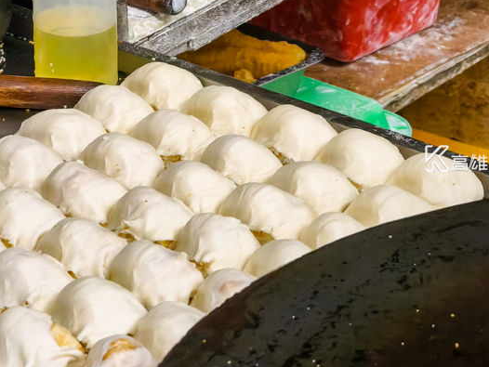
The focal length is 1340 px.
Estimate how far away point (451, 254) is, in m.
0.781
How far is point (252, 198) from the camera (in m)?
0.985
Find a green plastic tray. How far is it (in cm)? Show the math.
Position in the image: (350, 105)
Opposite edges: (298, 85), (410, 127)
Size in pixels = sqrt((410 - 298)**2 + (127 - 85)**2) = 120 px
Actual size ~ 12.6 cm
Distance = focal length * actual size / size in pixels = 1340 * 12.6 / 120 = 140.7 cm
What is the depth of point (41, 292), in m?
0.929
